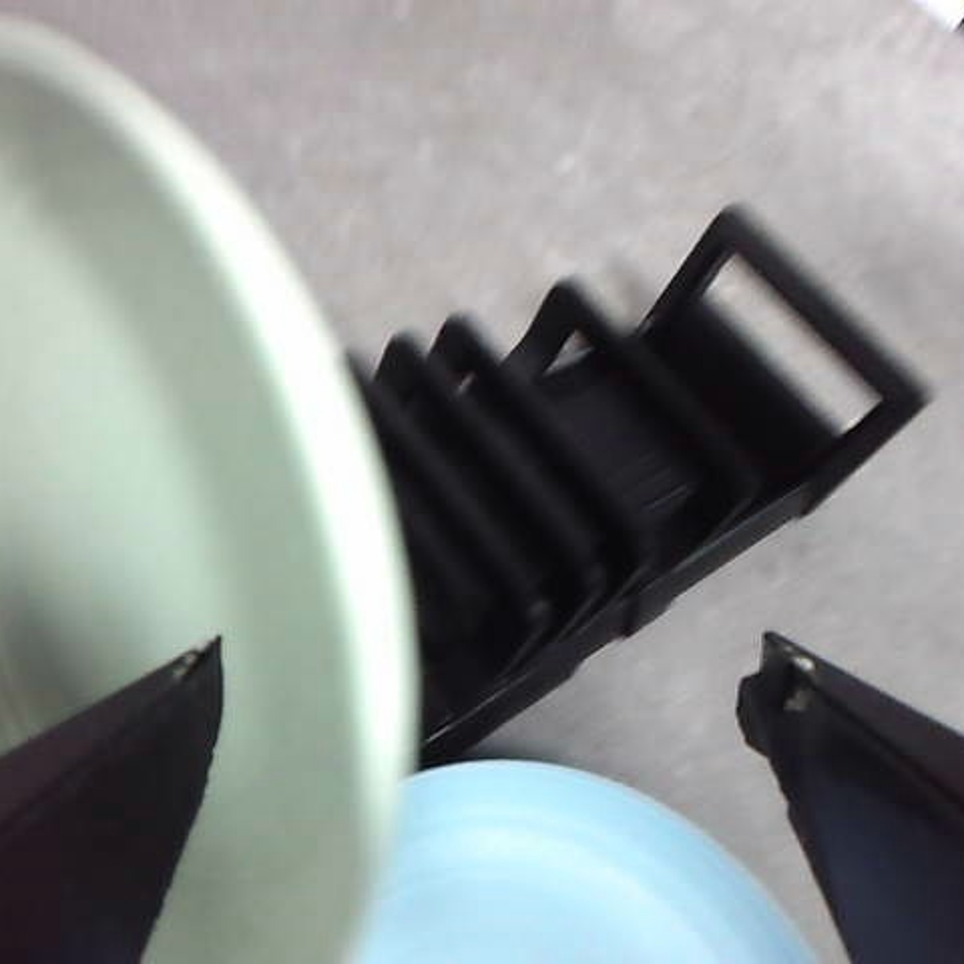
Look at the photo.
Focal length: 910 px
Q1. Of the two upright gridlines in a rule-of-thirds overlay, which one, left or right, is closer to the pale green plate at column 109, row 466?
A1. left

Q2. Would the pale green plate at column 109, row 466 sit on the left once the photo is rotated through 180 degrees?
A2. no

